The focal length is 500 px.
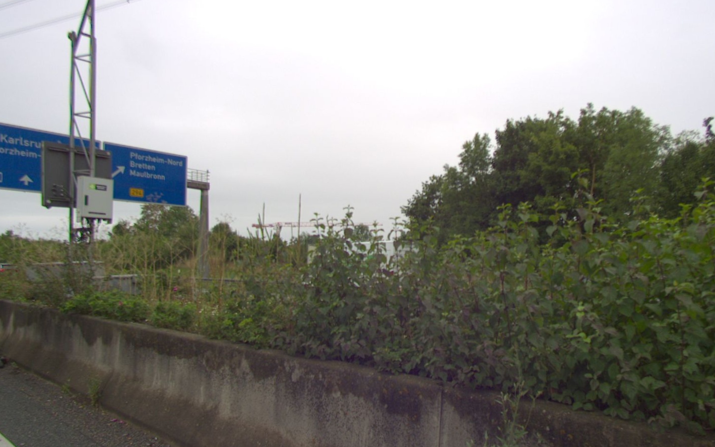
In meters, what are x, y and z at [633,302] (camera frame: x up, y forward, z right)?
(-0.36, 2.30, 1.30)

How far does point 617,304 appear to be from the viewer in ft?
7.84

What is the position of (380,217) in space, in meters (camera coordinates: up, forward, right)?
(0.04, 3.51, 0.17)

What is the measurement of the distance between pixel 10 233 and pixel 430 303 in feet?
40.8

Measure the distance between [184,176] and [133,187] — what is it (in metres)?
4.52

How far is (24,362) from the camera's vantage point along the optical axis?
22.1ft

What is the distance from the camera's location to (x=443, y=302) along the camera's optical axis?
130 inches

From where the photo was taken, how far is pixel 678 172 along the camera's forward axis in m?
25.3

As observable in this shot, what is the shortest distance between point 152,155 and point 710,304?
44054 millimetres

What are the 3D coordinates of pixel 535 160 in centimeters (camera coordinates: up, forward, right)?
(419, 3427, 1227)

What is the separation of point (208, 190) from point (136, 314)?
4180 cm

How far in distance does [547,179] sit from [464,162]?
6926 mm

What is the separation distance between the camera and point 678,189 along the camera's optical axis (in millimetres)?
24420

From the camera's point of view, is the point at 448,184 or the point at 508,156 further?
the point at 448,184

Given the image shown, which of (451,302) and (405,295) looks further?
(451,302)

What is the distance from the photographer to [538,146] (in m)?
32.6

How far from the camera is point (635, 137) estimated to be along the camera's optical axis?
27380 mm

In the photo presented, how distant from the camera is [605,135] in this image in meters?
30.4

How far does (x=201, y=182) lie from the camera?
152ft

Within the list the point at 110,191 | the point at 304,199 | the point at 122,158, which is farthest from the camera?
the point at 122,158

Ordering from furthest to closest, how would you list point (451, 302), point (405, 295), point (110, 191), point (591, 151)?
point (591, 151), point (110, 191), point (451, 302), point (405, 295)

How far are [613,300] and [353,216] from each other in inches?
76.0

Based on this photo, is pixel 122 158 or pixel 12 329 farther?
pixel 122 158
